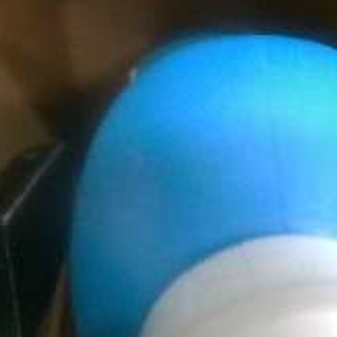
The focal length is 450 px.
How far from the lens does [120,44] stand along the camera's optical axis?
0.21 m

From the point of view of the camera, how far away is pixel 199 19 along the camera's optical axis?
206mm

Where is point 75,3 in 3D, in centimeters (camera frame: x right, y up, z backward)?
(-4.2, 7.5, -20.2)

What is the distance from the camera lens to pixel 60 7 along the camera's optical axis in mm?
197

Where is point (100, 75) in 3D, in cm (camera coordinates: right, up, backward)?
(-3.3, 4.4, -21.3)

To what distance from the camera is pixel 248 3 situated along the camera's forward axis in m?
0.20

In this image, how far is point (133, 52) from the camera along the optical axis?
0.690ft

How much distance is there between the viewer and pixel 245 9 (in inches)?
8.05

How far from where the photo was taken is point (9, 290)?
0.07 meters

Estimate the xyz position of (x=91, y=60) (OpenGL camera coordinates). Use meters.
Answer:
(-0.036, 0.051, -0.210)

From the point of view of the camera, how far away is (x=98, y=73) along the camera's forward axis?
0.21 metres

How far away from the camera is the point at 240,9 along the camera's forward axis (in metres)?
0.20
